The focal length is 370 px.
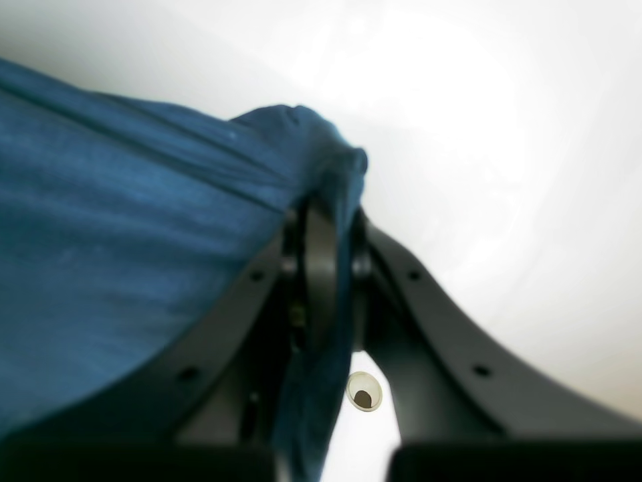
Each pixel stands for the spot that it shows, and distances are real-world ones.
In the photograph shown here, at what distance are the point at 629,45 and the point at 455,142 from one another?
19.4cm

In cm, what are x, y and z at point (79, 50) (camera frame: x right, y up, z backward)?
(-30.5, 24.0, -47.2)

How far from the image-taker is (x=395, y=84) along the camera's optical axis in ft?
1.43

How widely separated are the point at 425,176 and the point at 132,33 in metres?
0.41

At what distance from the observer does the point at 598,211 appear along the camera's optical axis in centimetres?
47.8

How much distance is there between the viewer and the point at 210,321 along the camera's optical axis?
0.07 meters

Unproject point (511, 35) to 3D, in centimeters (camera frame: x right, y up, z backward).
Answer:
(20.6, 22.1, -38.5)

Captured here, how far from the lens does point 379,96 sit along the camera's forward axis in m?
0.45

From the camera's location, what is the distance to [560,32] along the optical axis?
37.2 centimetres

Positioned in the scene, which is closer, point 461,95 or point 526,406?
point 526,406

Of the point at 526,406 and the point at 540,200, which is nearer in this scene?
the point at 526,406

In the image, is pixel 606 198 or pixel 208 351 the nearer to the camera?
pixel 208 351

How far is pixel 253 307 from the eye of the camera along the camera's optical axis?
2.96 inches

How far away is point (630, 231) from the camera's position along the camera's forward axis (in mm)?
486

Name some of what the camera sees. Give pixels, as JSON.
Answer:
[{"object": "t-shirt", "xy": [74, 233]}]

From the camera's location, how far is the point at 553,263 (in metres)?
0.54

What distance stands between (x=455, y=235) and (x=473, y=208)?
0.168ft

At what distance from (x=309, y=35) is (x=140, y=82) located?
0.23 m
